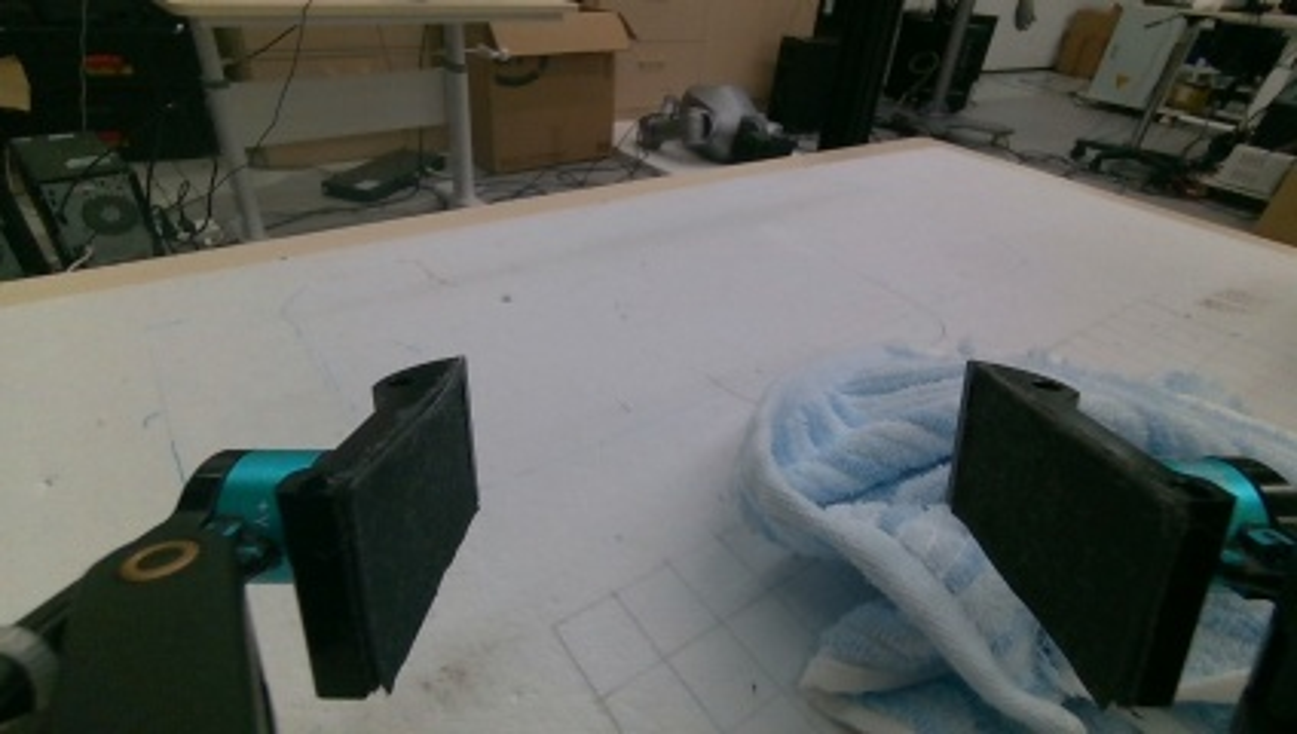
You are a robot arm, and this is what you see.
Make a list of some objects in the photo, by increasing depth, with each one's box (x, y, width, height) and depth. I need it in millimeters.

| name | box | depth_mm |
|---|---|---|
| white desk | [0, 144, 1297, 590] | 302 |
| black speaker | [9, 132, 153, 137] | 1253 |
| brown cardboard box | [468, 12, 162, 159] | 2362 |
| brown cardboard box | [615, 40, 92, 79] | 2817 |
| black speaker | [768, 37, 70, 95] | 2847 |
| brown cardboard box | [1055, 6, 68, 74] | 4190 |

